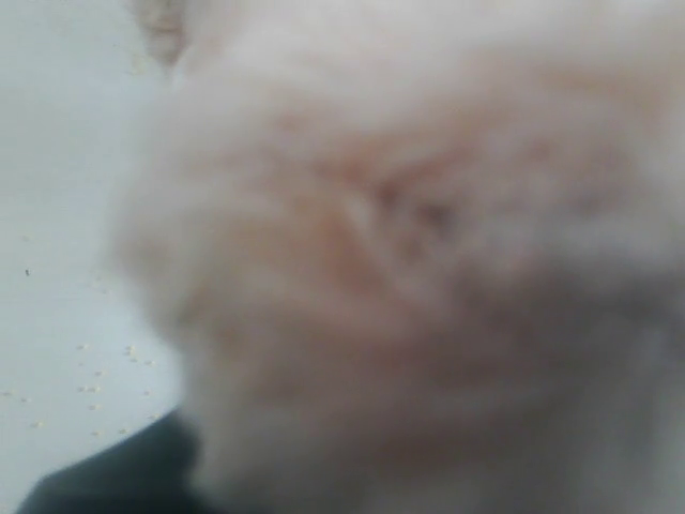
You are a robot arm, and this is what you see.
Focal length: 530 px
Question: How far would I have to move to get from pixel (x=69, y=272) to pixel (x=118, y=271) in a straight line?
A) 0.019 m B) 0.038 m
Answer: A

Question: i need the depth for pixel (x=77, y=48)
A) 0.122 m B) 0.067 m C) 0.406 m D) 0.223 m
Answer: D

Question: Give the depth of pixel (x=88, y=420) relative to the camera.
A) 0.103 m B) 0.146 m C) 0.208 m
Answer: C

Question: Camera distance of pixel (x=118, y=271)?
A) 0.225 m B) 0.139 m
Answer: A

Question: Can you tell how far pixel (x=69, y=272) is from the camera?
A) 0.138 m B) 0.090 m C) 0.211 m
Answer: C

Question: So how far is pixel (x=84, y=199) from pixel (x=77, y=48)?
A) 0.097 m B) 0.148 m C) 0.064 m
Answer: C

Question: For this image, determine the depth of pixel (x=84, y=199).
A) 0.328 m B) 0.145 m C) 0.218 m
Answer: C

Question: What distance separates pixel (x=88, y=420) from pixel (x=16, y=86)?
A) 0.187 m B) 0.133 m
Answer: B

